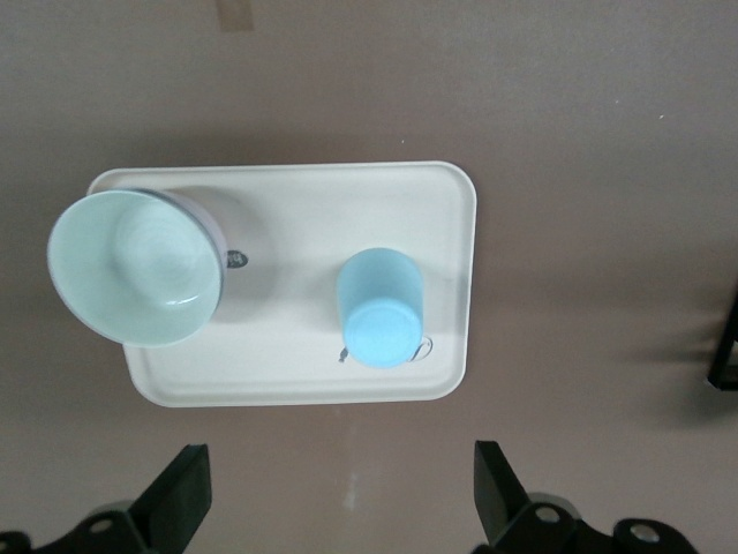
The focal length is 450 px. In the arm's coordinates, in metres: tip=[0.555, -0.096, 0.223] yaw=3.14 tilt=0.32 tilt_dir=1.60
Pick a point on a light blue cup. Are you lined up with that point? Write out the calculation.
Light blue cup: pixel (381, 282)
Where the gripper would land: (356, 248)
Gap right in the picture ≈ 0.019 m
Gap up in the picture ≈ -0.007 m
Picture right, in the arm's axes = (cos(yaw), sin(yaw)) = (cos(3.14), sin(3.14)) = (-1.000, 0.002)
Picture up, in the arm's axes = (-sin(yaw), cos(yaw)) = (-0.002, -1.000)
Move = gap right * picture right + gap up * picture up = 0.019 * (-1.000, 0.002) + (-0.007) * (-0.002, -1.000) = (-0.019, 0.007) m
Goal = tip + move = (0.555, -0.096) + (-0.019, 0.007) = (0.536, -0.089) m
Distance to move = sqrt((-0.019)^2 + 0.007^2) = 0.02025 m
Lined up (within 0.02 m)? 0.02025 >= 0.02, so no
